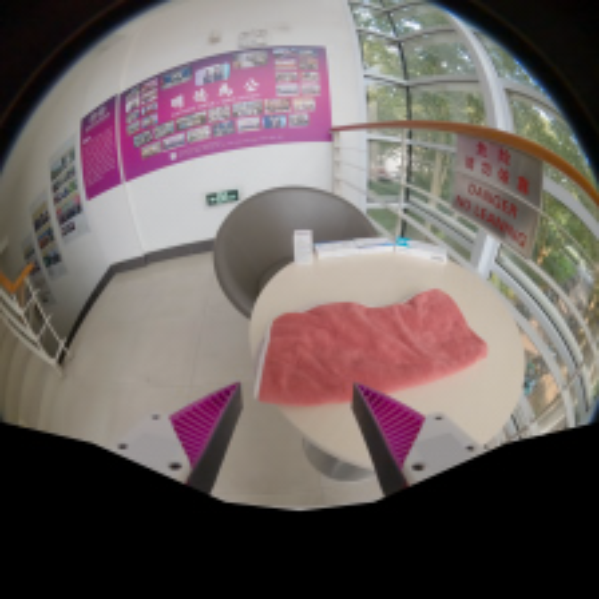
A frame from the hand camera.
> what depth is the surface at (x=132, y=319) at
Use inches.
That's 62.3 in.
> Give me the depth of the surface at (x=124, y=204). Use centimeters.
I'd say 186.0 cm.
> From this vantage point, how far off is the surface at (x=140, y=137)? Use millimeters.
Estimated at 1463 mm.
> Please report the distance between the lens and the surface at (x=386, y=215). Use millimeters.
2612 mm from the camera.
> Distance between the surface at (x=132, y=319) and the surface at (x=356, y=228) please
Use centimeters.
Estimated: 182.9 cm.
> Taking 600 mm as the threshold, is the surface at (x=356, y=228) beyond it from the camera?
yes
